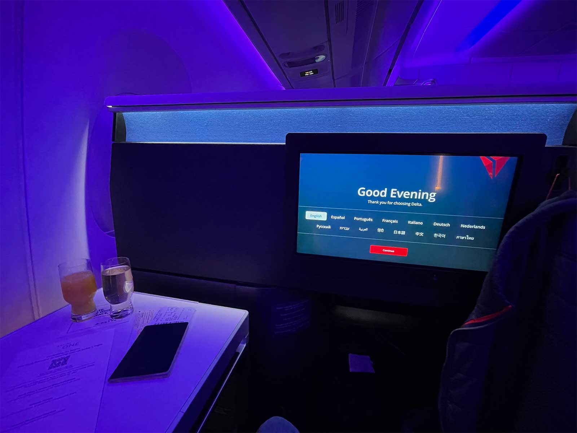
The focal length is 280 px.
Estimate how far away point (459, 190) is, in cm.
44.7
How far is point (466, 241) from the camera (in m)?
0.465
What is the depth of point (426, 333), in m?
0.598
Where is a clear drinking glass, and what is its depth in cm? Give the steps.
Pixel: (118, 285)
Opposite edges: (115, 257), (121, 318)
Apparent size = √((121 - 115)² + (318 - 257)²) = 61 px
True size ≈ 10.7 cm
Distance = focal length × true size / apparent size = 280 × 10.7 / 61 = 49.1 cm
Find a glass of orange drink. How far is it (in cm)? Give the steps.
Pixel: (78, 288)
Opposite edges: (73, 260), (85, 320)
Apparent size = √((85 - 73)² + (320 - 260)²) = 61 px
True size ≈ 10.2 cm
Distance = focal length × true size / apparent size = 280 × 10.2 / 61 = 46.8 cm
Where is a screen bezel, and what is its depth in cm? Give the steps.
Pixel: (406, 147)
Opposite edges: (286, 209), (538, 158)
Apparent size = √((538 - 286)² + (209 - 158)²) = 257 px
True size ≈ 42.6 cm
Distance = focal length × true size / apparent size = 280 × 42.6 / 257 = 46.4 cm
